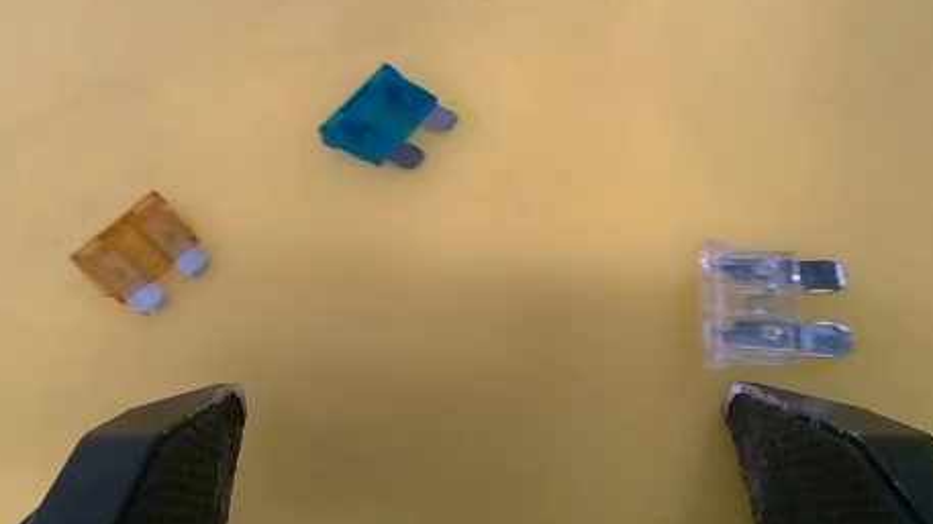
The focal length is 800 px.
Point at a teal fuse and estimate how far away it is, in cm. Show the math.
Position in the image: (388, 109)
Edges: (359, 158), (422, 88)
Span in pixels = √((422 - 359)² + (158 - 88)²) = 94 px
Physical span ≈ 1.7 cm
Distance = focal length × physical span / span in pixels = 800 × 1.7 / 94 = 14.5 cm
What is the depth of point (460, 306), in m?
0.120
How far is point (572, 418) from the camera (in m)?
0.106
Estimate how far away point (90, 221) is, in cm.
14.8
